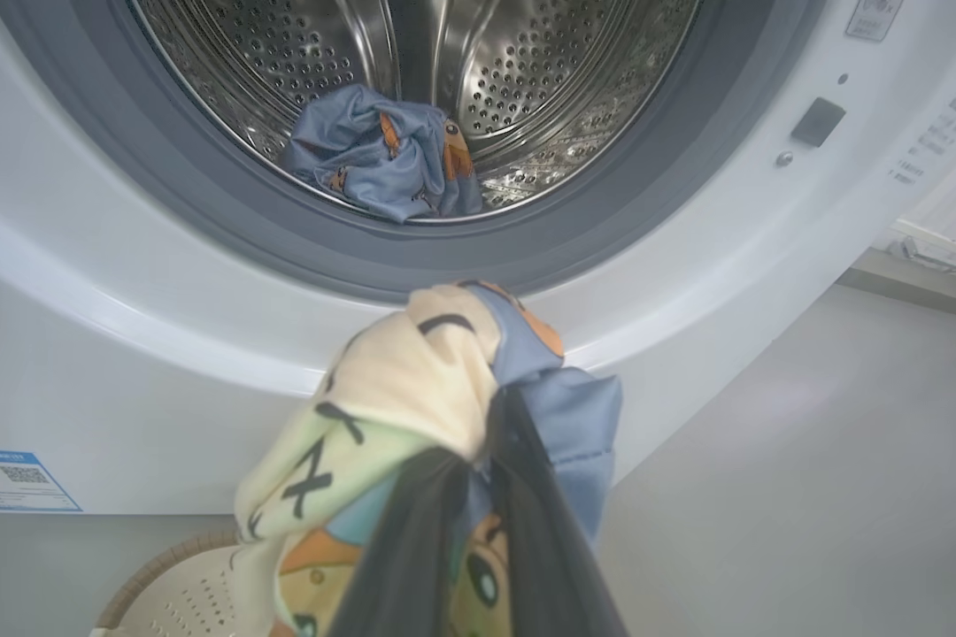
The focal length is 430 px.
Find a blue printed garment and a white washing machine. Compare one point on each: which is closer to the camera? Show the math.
Blue printed garment: pixel (376, 149), depth ≈ 29.7 cm
White washing machine: pixel (152, 281), depth ≈ 22.8 cm
Compare the depths: 22.8 < 29.7
Closer to the camera: white washing machine
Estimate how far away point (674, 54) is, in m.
0.260
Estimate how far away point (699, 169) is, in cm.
23.5
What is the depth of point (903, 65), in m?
0.205
